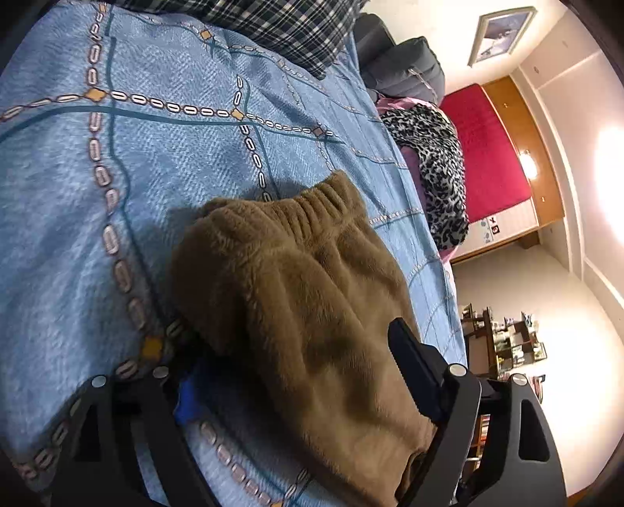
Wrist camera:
* **the spot at pixel 149,362 z-depth:** 0.078 m
* **the pants @ 296,296 z-depth:** 0.105 m
* **range to the spot at pixel 495,352:** 2.116 m
* **the spot at pixel 461,259 depth estimate:** 3.572 m
* **the spot at pixel 119,304 depth estimate:** 0.075 m
* **the pants @ 296,296 to the spot at pixel 495,352 dist:** 3.268 m
* **camera distance difference the spot at pixel 503,318 vs the spot at pixel 121,130:** 2.695 m
